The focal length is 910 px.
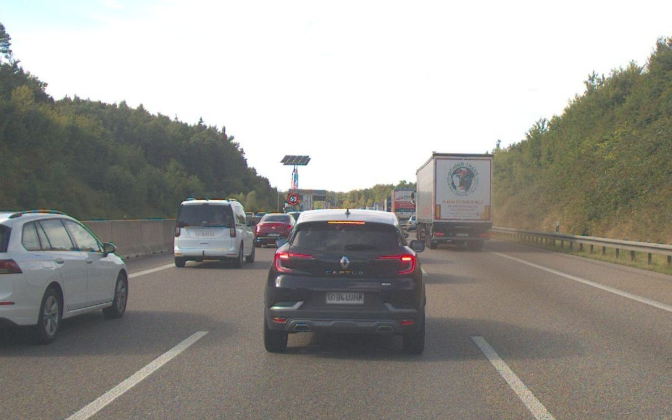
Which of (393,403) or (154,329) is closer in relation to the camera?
(393,403)

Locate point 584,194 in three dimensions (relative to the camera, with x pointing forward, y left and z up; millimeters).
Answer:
(54783, -15136, 891)

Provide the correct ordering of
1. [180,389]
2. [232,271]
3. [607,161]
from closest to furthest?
1. [180,389]
2. [232,271]
3. [607,161]

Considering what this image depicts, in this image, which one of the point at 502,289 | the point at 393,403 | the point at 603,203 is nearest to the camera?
the point at 393,403

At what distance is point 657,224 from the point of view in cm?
3873

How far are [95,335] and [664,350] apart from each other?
6.91 meters

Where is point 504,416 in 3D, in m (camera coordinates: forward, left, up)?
(6.93, -1.29, -1.51)

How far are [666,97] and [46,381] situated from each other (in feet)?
218

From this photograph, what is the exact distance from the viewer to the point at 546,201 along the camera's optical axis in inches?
2638

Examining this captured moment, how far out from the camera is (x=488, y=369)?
9.12 metres

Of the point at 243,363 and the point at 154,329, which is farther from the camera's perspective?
the point at 154,329

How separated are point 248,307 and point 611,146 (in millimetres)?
55623

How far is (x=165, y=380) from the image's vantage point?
28.1 ft

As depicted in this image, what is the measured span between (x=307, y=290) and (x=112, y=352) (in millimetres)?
2335

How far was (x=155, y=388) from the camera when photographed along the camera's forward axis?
8048 mm

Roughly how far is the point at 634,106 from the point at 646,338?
214 feet

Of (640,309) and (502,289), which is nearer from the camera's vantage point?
(640,309)

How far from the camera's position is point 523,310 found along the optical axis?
1495 centimetres

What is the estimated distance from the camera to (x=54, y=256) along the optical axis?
11.0 metres

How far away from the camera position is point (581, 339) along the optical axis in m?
11.5

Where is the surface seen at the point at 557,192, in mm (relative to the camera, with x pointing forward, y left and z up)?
(67977, -16745, 1234)

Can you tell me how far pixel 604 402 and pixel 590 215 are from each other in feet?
151

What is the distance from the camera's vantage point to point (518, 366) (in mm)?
9333
